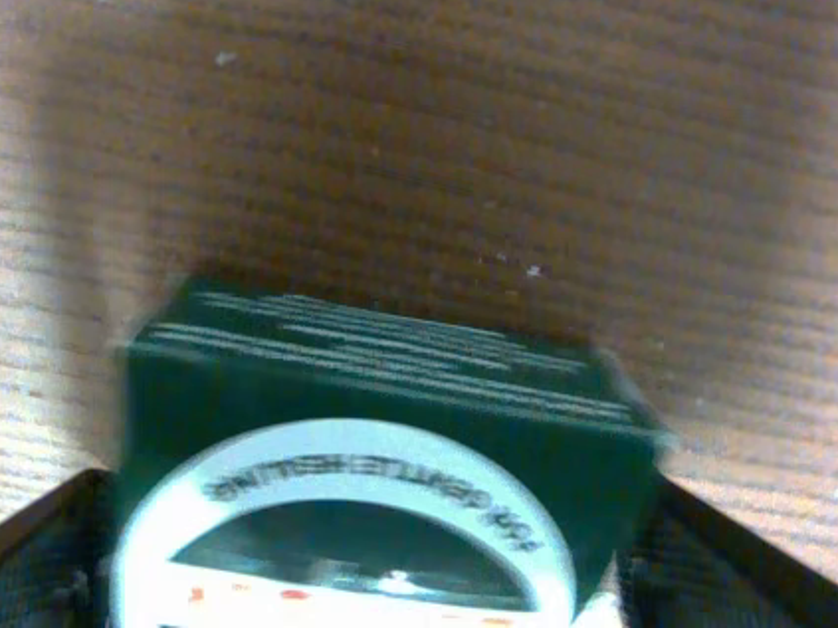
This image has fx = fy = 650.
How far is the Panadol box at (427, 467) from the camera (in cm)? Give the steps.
Actual size ~ 5.9 cm
Edge pixels: (126, 451), (656, 480)
Size in the image = sqrt((656 - 126)**2 + (480 - 451)**2) = 531 px
Depth = focal length * actual size / size in the image = 650 * 5.9 / 531 = 7.2 cm
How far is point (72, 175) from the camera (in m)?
0.089
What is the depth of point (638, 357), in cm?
9.6
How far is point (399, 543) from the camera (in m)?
0.074
